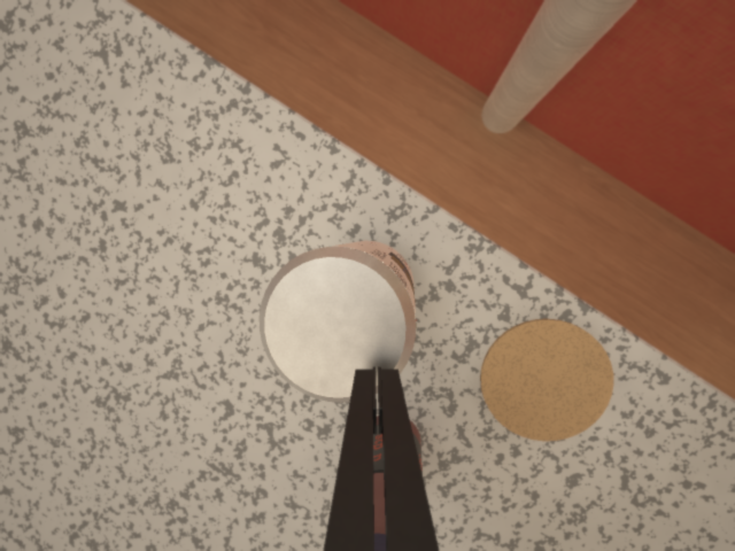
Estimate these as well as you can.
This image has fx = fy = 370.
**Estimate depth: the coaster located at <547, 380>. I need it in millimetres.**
256 mm

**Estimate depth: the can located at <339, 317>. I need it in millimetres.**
146 mm

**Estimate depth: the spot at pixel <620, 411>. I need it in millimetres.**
257 mm

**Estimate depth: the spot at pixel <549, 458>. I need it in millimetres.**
267 mm

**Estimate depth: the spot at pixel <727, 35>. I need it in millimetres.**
406 mm

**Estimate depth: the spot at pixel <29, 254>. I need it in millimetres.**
298 mm

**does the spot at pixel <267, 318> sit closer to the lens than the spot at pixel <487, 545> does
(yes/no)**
Yes

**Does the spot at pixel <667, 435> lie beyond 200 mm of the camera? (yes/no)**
Yes

